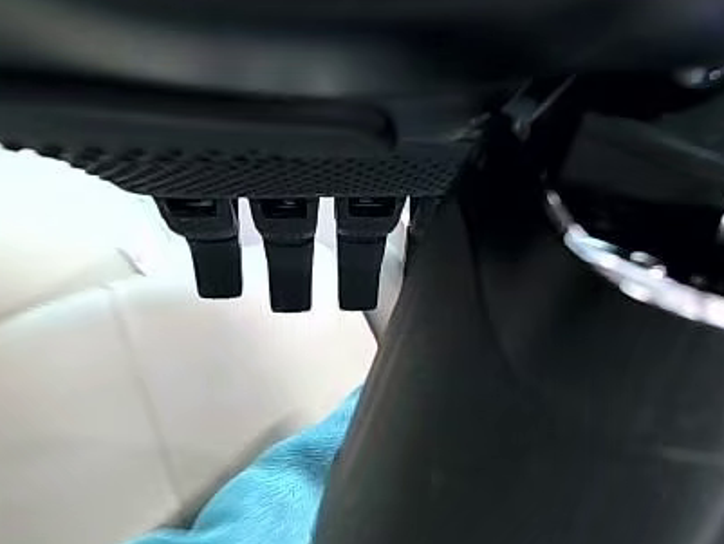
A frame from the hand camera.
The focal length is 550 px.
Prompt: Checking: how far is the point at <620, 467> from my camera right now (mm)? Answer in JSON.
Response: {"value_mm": 62}

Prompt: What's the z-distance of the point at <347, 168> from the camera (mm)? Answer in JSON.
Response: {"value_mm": 81}

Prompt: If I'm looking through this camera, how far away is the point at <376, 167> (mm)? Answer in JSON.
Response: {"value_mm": 81}

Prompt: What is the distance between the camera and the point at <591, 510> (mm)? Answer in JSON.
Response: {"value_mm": 66}

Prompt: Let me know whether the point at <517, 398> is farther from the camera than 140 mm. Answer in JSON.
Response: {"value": false}

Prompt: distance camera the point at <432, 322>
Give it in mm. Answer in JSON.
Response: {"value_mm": 71}

